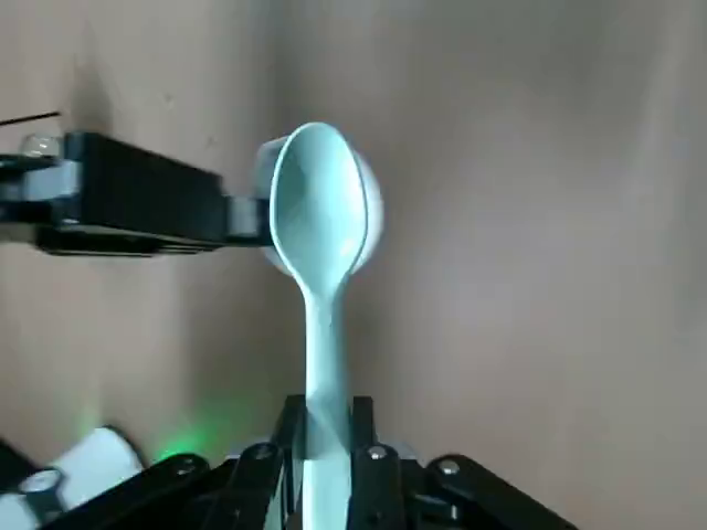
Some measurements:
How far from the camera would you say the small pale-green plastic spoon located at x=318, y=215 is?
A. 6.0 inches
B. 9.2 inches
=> A
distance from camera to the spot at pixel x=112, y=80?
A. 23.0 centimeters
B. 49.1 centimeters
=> B
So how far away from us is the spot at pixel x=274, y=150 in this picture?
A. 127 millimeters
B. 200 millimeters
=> B
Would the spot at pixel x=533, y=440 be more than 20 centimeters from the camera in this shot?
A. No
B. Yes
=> B
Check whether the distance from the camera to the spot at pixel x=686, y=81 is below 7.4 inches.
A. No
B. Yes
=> A
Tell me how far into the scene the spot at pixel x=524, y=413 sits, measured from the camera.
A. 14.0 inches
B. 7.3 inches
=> A
